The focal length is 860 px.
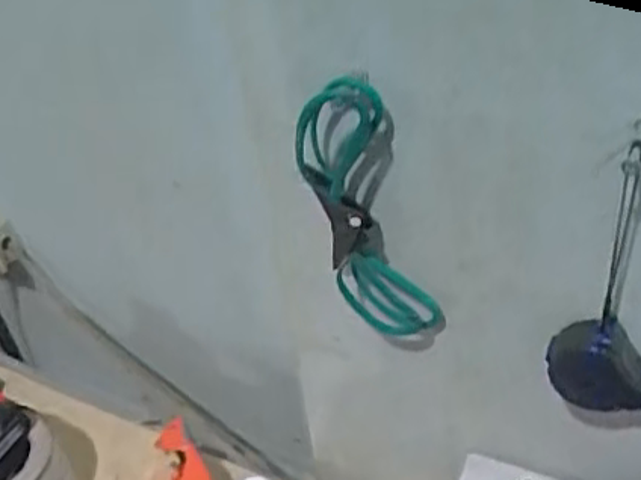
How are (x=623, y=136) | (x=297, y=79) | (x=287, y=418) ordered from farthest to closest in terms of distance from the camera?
(x=287, y=418) → (x=297, y=79) → (x=623, y=136)

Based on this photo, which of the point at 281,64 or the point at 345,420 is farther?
the point at 345,420

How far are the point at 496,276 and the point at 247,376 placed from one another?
580 millimetres

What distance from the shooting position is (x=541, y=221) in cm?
59.9

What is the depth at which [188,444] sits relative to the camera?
0.948 m

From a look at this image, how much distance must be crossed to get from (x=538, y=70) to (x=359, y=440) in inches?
20.09

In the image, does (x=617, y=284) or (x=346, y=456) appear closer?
(x=617, y=284)

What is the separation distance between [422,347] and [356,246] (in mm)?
138

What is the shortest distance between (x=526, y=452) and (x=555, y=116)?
38.0cm

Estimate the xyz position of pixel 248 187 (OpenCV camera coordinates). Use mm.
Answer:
(-72, -53, 873)

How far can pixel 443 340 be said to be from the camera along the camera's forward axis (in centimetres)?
73.4

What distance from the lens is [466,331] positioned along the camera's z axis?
0.718 m

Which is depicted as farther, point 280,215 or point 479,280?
point 280,215

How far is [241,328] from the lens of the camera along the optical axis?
1116 millimetres

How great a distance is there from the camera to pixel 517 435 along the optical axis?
2.574ft

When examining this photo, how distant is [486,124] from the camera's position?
554mm

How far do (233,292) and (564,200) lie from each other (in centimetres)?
56.8

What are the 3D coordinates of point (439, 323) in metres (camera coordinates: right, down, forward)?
(0.099, 0.070, 0.714)

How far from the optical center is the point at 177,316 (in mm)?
1142

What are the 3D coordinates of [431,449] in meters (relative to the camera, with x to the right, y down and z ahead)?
(0.110, 0.207, 0.849)

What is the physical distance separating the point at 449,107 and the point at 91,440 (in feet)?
2.196

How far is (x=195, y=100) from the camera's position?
0.721 meters

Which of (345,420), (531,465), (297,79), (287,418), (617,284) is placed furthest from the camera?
(287,418)
